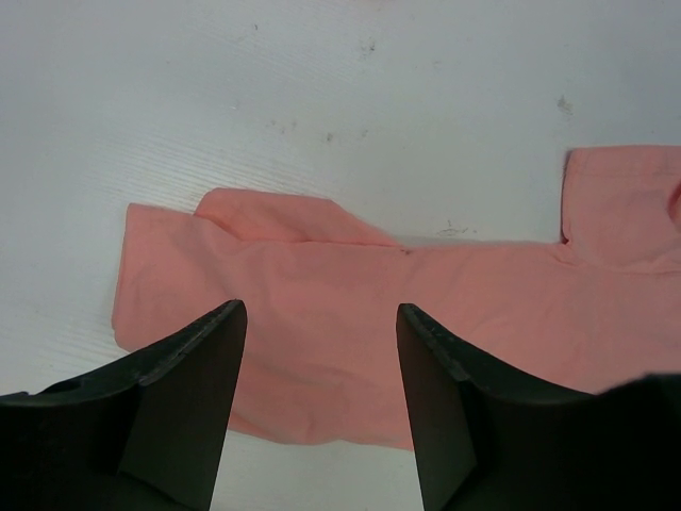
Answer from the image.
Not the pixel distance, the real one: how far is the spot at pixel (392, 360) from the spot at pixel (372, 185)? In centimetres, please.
14.5cm.
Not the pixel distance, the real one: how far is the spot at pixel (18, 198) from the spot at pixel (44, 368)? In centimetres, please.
12.0cm.
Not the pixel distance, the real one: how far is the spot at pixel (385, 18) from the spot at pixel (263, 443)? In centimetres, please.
36.1cm.
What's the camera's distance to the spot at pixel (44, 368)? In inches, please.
11.3in.
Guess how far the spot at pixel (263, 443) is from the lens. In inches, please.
12.7in.
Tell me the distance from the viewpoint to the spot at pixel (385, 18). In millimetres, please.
348mm.
